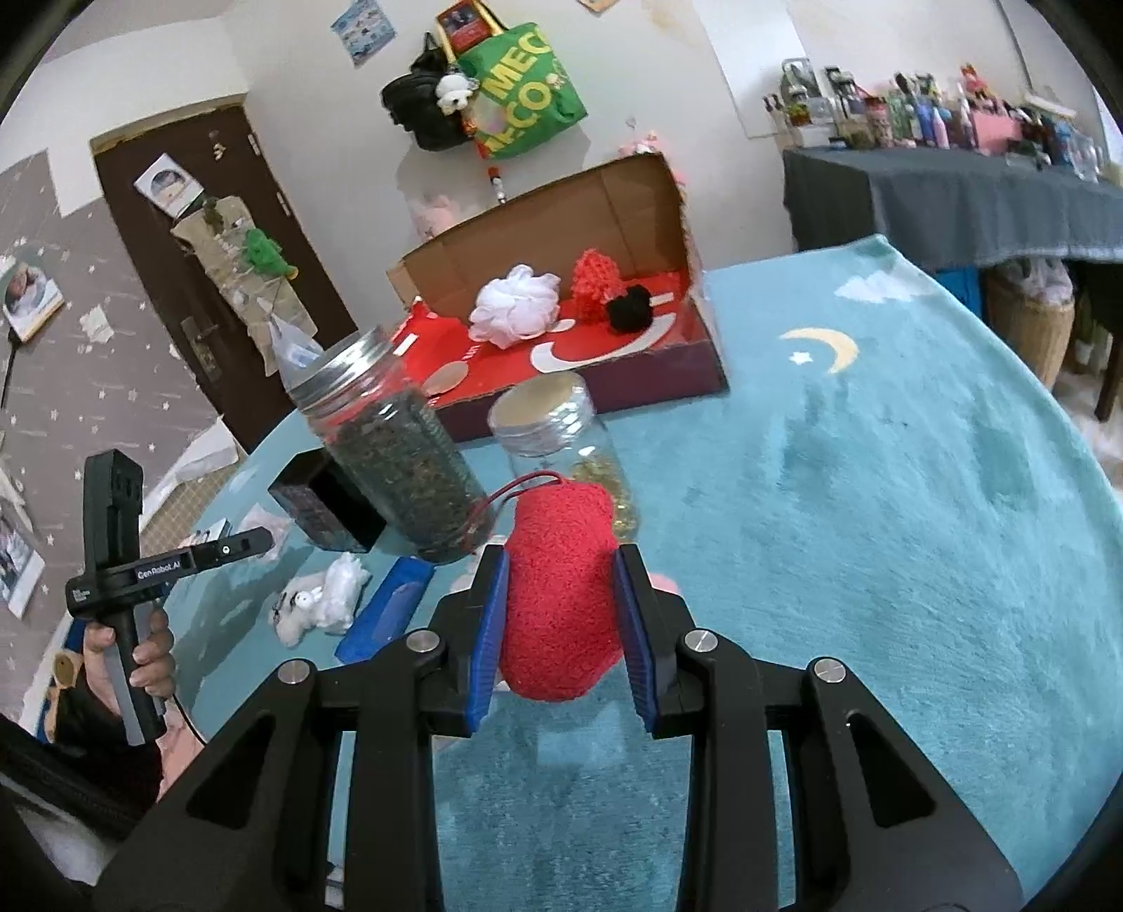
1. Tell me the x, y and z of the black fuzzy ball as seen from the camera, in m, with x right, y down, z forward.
[0.060, -0.113, 0.346]
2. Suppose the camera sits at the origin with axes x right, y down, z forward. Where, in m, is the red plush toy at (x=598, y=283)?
[0.038, -0.155, 0.387]
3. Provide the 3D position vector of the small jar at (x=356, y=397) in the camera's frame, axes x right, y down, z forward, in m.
[-0.089, -0.022, 0.177]
